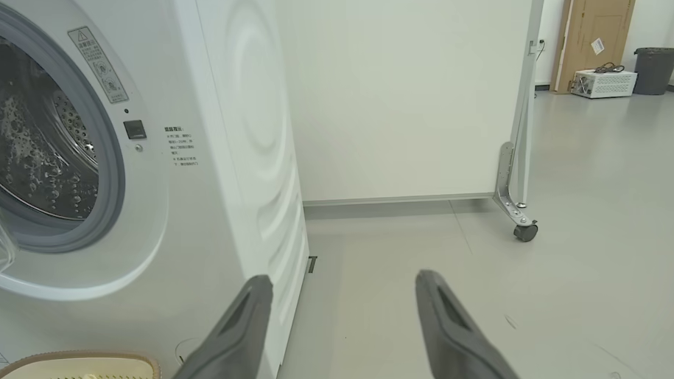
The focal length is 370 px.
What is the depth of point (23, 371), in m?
0.56
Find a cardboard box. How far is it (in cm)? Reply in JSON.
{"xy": [592, 39], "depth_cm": 253.9}
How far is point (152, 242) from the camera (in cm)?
50.7
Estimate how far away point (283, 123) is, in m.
0.73
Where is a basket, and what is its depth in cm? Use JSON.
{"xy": [59, 362], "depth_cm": 57.5}
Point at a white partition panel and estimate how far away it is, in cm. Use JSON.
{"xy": [405, 82], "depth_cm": 97.9}
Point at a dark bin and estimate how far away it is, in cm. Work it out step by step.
Position in the image: (655, 68)
Edge pixels: (634, 70), (672, 71)
Size in pixels = √((672 - 634)² + (71 - 70)²) = 38 px
Real size ≈ 25.6 cm
Depth = focal length × real size / size in pixels = 370 × 25.6 / 38 = 249.3 cm
